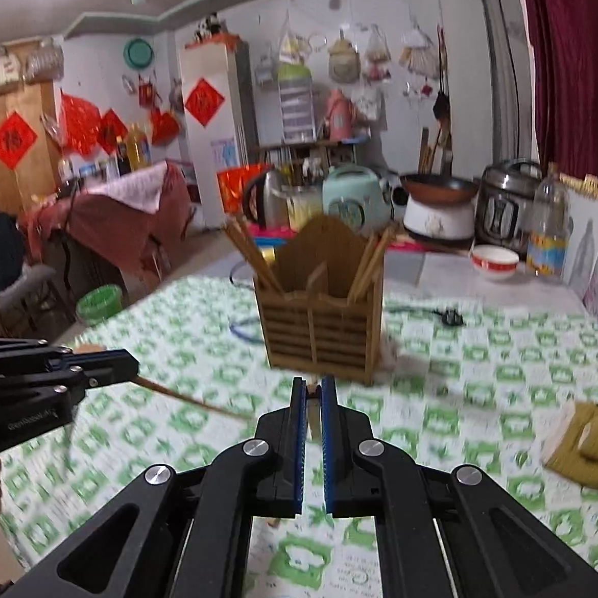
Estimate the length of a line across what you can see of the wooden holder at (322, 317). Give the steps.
Physical span ≈ 19.7 cm
Edges: (312, 372), (323, 216)
Apparent span = sqrt((323 - 312)^2 + (372 - 216)^2) = 156 px
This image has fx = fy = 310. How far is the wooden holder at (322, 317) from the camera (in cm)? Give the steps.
Distance = focal length * physical span / apparent span = 310 * 19.7 / 156 = 39.1 cm
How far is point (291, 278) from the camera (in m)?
0.414
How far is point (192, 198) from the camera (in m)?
2.737
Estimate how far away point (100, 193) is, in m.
1.301
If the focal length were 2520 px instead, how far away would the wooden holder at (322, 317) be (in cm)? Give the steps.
Distance = focal length * physical span / apparent span = 2520 * 19.7 / 156 = 318.2 cm
